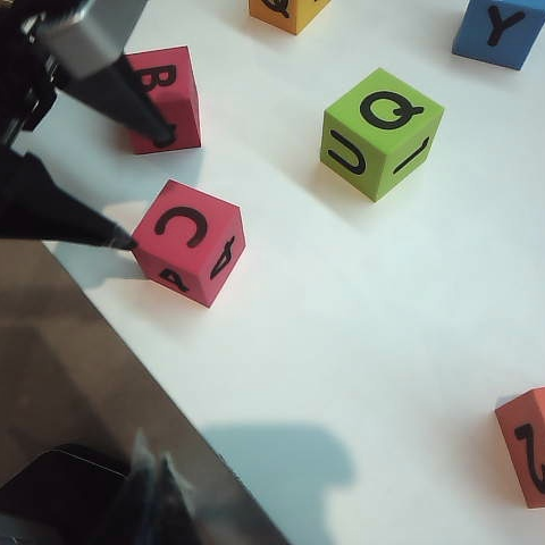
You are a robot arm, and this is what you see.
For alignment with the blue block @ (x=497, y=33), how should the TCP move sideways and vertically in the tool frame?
8.3in to the right and 1.3in up
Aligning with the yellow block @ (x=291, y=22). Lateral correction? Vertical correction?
2.8in to the right and 1.3in up
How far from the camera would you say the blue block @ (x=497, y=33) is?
about 14.3in
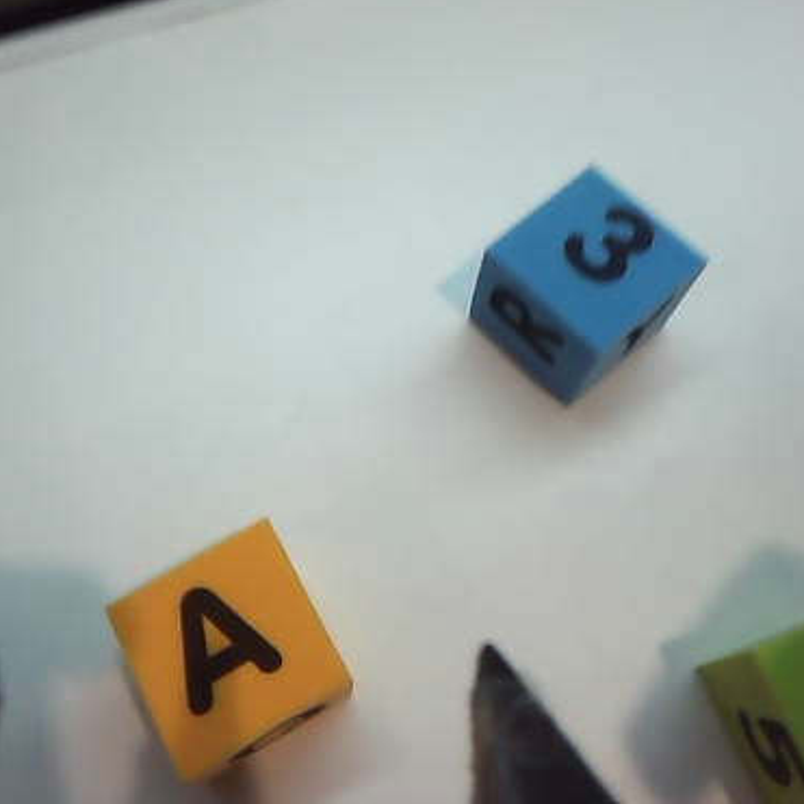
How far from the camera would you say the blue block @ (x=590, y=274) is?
about 12.3in
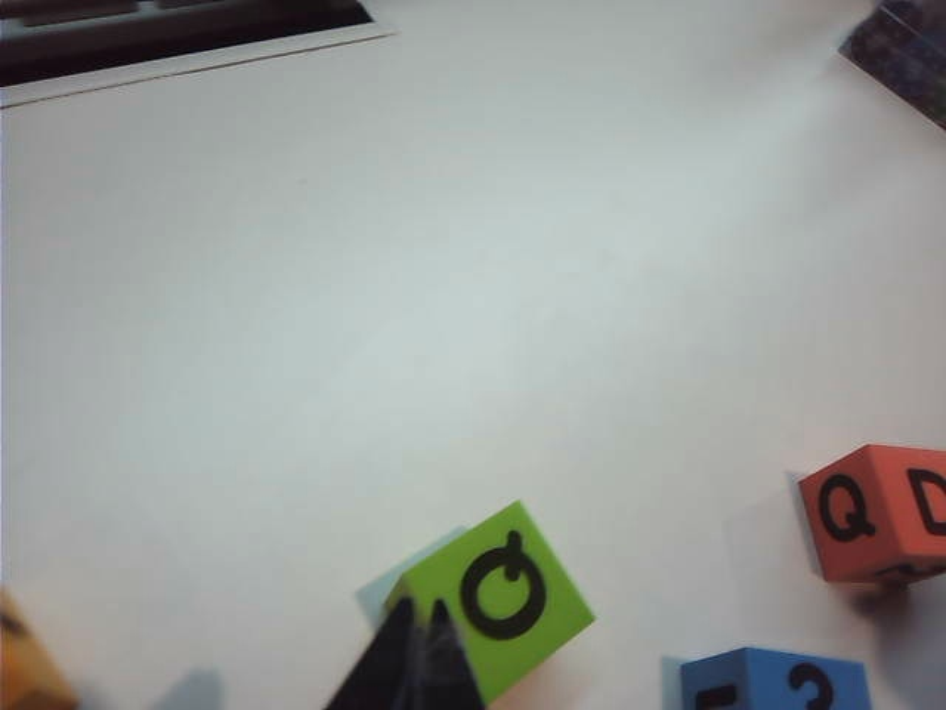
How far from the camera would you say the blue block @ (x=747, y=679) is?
about 9.5in
